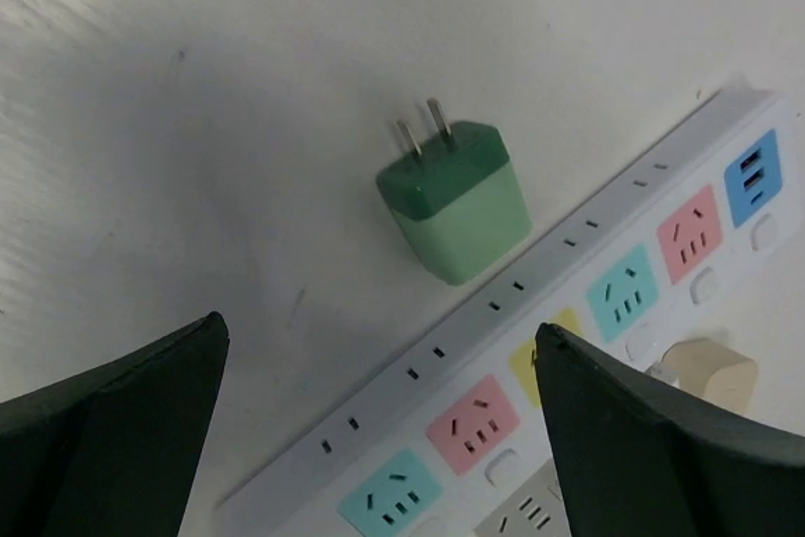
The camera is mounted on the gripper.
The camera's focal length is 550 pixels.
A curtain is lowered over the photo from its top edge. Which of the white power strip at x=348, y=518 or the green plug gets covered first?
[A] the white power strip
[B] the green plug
[B]
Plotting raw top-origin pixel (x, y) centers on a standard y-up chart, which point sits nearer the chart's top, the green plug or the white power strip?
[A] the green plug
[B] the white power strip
[B]
